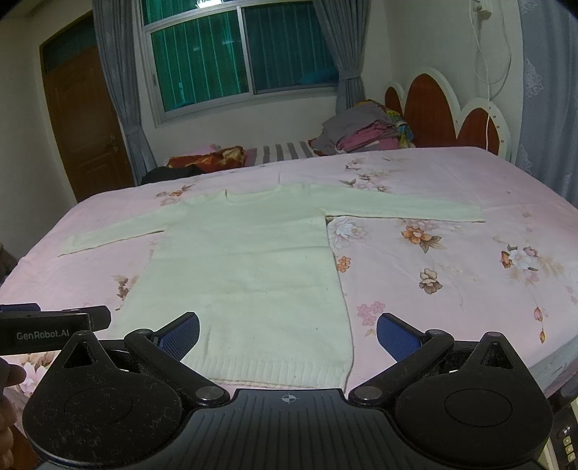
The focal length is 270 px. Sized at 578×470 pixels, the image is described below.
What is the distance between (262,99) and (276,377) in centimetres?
226.0

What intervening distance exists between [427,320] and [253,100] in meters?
2.237

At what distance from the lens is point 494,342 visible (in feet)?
0.222

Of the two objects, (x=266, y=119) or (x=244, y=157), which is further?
(x=266, y=119)

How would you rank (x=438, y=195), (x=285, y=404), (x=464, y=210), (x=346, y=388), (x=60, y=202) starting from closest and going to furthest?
1. (x=285, y=404)
2. (x=346, y=388)
3. (x=464, y=210)
4. (x=438, y=195)
5. (x=60, y=202)

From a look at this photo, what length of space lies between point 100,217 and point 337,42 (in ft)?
6.947

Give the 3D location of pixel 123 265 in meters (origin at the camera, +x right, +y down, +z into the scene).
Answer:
(-0.362, 0.036, 0.516)

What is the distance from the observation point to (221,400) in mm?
55

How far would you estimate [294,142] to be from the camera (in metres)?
2.206

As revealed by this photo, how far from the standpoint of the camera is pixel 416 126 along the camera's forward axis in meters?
1.589

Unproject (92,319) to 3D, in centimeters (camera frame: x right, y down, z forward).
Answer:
(-13.1, 4.7, 14.3)

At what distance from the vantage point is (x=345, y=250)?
48.3 centimetres

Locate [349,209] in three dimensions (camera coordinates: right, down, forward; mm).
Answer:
(143, -91, 603)

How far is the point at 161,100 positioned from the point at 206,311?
233.5 centimetres

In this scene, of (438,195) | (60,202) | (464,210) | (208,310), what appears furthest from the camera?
(60,202)

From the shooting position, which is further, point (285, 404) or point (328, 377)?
point (328, 377)

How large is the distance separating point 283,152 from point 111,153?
1.651m

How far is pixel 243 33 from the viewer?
5.609 ft

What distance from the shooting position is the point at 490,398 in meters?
0.043

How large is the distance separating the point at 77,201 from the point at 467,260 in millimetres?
3264

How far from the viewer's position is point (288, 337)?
1.116 feet

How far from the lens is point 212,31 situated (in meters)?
1.670

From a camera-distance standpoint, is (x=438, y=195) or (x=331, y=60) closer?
(x=438, y=195)
